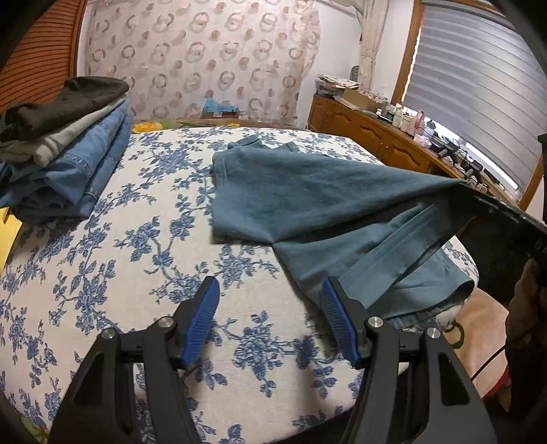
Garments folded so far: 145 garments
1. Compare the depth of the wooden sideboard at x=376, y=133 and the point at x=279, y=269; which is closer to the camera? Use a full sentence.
Looking at the wooden sideboard at x=376, y=133 and the point at x=279, y=269, what sits nearer the lens is the point at x=279, y=269.
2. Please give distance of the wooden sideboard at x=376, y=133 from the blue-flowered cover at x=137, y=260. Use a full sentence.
Measured point to point, the wooden sideboard at x=376, y=133 and the blue-flowered cover at x=137, y=260 are 66.1 in apart.
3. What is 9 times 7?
9 times 7 is 63.
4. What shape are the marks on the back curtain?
They are roughly ring-shaped.
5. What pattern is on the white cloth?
It has a blue floral pattern.
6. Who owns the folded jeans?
Can't tell from the photo.
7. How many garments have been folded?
145 garments have been folded so far.
